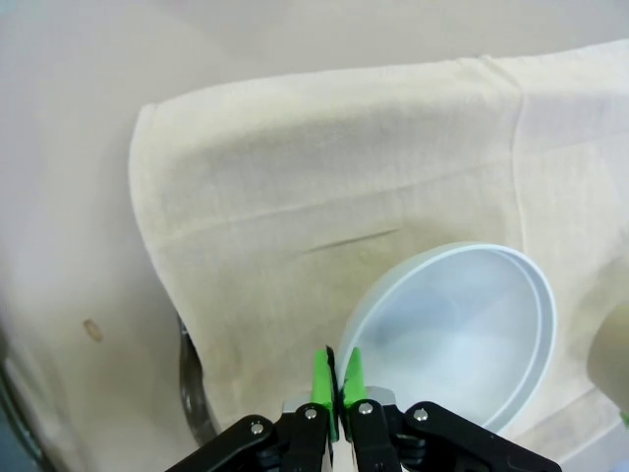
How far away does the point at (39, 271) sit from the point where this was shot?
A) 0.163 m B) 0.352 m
A
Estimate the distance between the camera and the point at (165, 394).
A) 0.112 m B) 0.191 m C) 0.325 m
B
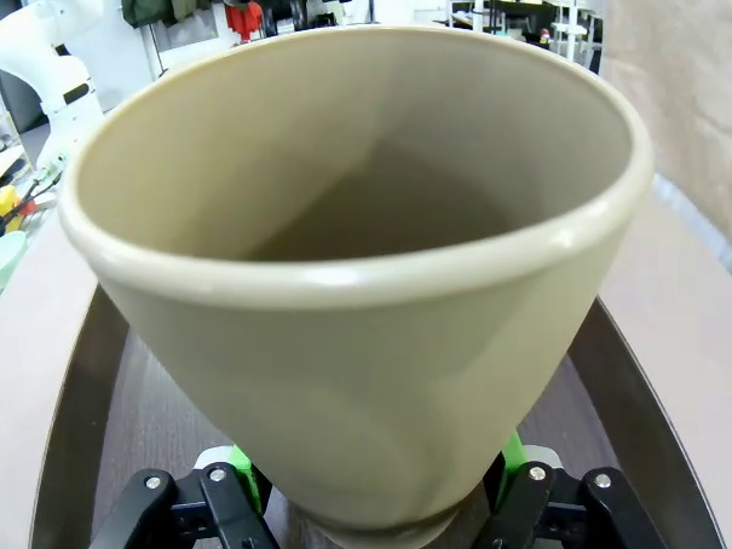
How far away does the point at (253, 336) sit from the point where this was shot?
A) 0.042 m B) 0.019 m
A
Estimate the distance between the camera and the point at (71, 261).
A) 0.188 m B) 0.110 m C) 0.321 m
C
